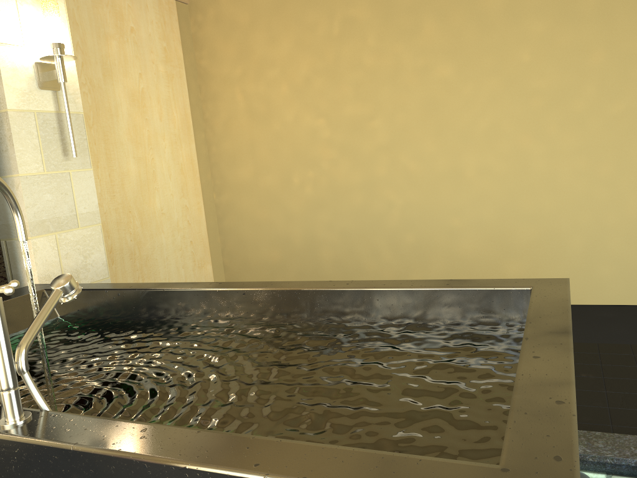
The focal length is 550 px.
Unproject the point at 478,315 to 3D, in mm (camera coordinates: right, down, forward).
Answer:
(452, 239, 1561)

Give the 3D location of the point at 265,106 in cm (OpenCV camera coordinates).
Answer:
(-42, -99, 437)

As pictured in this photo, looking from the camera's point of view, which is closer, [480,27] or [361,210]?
[480,27]

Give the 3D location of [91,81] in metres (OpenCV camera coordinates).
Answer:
(-1.45, -0.95, 3.51)

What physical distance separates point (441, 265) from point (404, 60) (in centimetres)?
149

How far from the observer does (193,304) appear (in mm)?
1960

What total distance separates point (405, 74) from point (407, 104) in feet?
0.68

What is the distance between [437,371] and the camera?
4.22ft

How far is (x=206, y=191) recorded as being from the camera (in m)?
4.62

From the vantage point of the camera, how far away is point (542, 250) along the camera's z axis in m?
3.72

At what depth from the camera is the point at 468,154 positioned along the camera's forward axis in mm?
3813

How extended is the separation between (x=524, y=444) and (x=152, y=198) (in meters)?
3.61

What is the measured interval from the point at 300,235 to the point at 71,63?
2.10 meters

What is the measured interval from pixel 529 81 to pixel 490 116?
318 millimetres

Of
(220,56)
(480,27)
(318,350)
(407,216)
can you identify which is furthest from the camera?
(220,56)

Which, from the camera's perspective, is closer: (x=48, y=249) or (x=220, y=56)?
(x=48, y=249)

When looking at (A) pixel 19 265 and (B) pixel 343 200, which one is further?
(B) pixel 343 200

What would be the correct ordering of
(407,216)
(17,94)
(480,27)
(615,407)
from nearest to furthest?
(615,407)
(17,94)
(480,27)
(407,216)

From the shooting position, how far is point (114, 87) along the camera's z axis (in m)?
3.69

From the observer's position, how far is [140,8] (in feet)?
13.0

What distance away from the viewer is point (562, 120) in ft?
11.6

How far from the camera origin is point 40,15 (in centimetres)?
281

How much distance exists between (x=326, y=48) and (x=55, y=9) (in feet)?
6.40
